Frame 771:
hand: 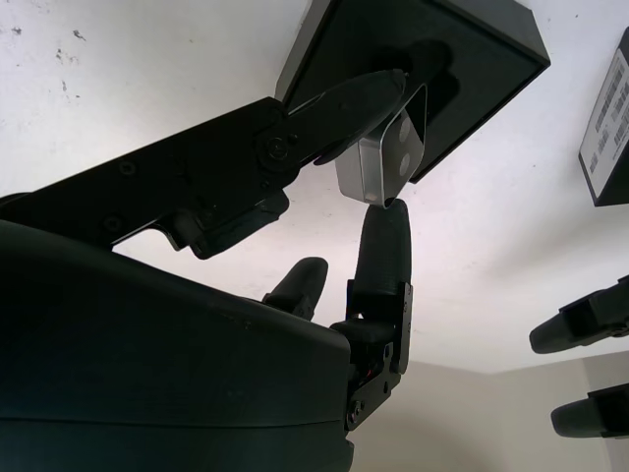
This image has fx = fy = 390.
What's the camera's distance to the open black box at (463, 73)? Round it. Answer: 15 centimetres.
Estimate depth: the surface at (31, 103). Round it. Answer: 23 centimetres.
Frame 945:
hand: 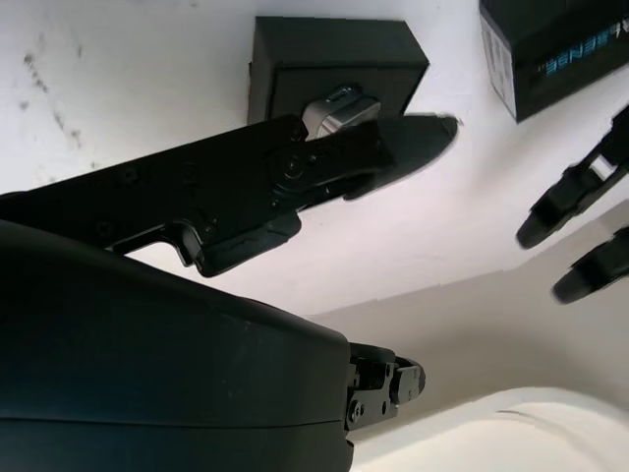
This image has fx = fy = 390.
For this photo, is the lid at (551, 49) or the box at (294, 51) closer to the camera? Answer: The box.
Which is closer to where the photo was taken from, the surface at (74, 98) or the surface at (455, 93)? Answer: The surface at (74, 98).
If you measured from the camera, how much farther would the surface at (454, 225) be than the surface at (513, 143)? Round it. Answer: 16 centimetres.
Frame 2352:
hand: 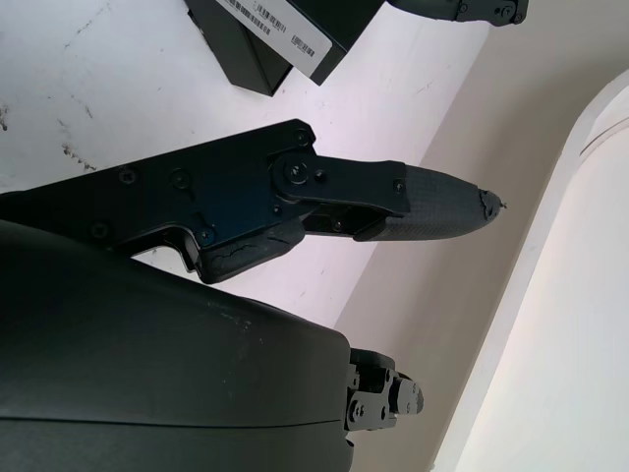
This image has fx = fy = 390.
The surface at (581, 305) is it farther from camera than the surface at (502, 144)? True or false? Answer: False.
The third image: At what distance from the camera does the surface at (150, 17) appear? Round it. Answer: 21 centimetres.
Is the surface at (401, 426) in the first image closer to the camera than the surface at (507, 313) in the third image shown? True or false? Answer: False.
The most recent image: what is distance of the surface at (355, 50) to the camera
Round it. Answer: 41 centimetres.
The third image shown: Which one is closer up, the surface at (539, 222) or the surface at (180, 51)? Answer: The surface at (180, 51).
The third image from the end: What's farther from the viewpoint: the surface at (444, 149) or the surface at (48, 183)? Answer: The surface at (48, 183).
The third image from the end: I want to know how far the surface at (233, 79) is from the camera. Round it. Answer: 21 centimetres.
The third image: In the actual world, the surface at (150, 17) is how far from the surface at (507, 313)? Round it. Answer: 74 centimetres.
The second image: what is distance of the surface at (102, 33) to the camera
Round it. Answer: 18 centimetres.
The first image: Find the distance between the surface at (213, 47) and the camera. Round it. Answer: 19 centimetres.
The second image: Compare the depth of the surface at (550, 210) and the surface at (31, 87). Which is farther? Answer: The surface at (550, 210).
